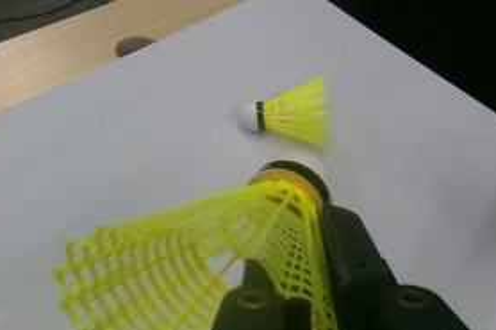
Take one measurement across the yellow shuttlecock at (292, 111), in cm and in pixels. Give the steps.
Real span ≈ 7.9 cm
Edge pixels: (239, 111), (325, 111)
Span in the image = 325 - 239 = 86 px
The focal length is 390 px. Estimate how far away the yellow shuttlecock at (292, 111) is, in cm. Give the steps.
Depth = focal length * real span / span in the image = 390 * 7.9 / 86 = 35.8 cm
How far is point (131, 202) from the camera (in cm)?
30.8
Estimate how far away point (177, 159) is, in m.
0.339
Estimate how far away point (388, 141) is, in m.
0.406
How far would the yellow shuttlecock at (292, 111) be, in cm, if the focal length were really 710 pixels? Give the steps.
Depth = focal length * real span / span in the image = 710 * 7.9 / 86 = 65.2 cm
